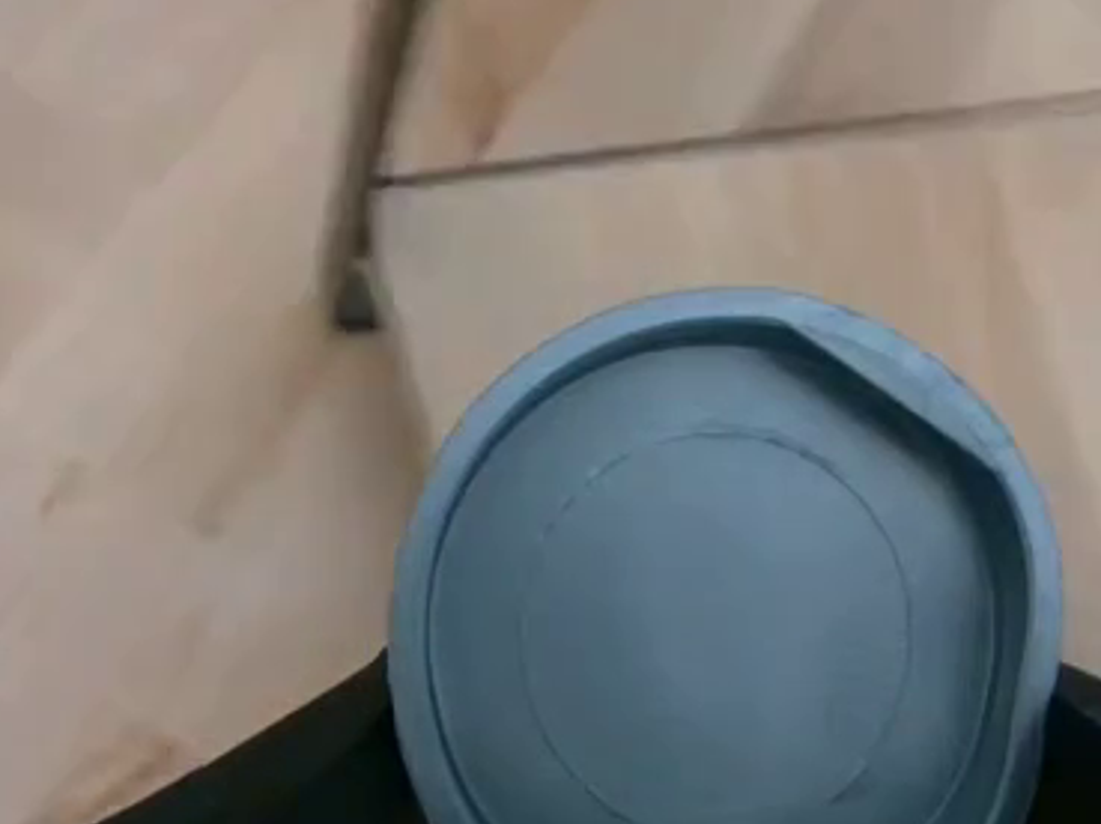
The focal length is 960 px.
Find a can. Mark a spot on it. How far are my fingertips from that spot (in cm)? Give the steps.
Where the fingertips would meet: pixel (721, 676), depth: about 10.9 cm
Can: pixel (720, 643), depth: about 9.8 cm
Ahead = object depth - fingertip depth = 9.8 - 10.9 = -1.1 cm
Right of the fingertips: about -0.1 cm
Down from the fingertips: about -0.5 cm
Distance = sqrt(ahead^2 + right^2 + down^2) = sqrt((-1.1)^2 + (-0.1)^2 + (-0.5)^2) = 1.2 cm
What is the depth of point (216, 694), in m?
0.172
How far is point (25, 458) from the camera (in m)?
0.167
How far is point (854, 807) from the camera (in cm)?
9.7
